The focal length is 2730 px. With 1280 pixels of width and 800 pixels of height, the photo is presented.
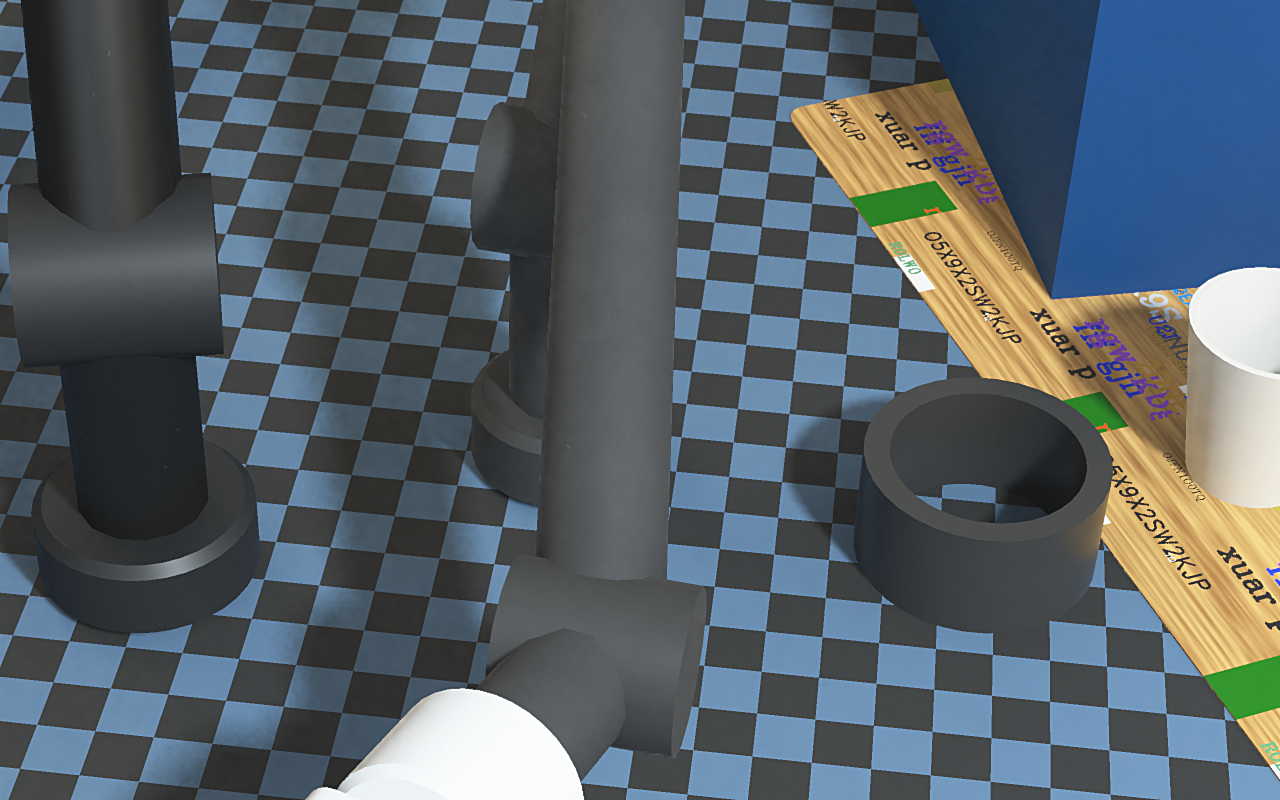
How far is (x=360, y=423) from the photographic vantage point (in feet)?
3.694

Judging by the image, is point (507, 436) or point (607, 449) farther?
point (507, 436)

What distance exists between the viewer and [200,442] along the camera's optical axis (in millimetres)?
1014

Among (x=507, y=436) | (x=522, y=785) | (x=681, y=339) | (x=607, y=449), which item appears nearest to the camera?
(x=522, y=785)

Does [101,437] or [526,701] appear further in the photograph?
[101,437]

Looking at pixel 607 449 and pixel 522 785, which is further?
pixel 607 449

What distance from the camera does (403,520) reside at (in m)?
1.082

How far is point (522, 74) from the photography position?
4.363 ft

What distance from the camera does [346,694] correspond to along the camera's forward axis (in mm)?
1008

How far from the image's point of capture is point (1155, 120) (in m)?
1.150

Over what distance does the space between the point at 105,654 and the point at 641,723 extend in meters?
0.258

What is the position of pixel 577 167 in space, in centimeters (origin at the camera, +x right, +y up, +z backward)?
(-2.2, 8.1, -94.6)

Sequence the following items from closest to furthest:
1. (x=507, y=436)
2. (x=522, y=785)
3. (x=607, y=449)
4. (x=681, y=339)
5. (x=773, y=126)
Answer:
(x=522, y=785) < (x=607, y=449) < (x=507, y=436) < (x=681, y=339) < (x=773, y=126)

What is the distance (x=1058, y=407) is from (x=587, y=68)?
0.246 metres

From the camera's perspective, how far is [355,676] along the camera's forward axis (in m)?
1.015

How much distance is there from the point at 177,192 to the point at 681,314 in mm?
301

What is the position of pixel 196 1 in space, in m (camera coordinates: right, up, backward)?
(-0.223, 0.200, -1.370)

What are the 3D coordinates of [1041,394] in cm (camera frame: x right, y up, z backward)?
(15.9, 0.2, -108.0)

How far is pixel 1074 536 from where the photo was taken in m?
1.026

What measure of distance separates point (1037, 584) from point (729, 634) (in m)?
0.118

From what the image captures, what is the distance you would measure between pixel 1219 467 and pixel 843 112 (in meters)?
0.305

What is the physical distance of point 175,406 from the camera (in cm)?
98.7

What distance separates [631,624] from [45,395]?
37.6 centimetres
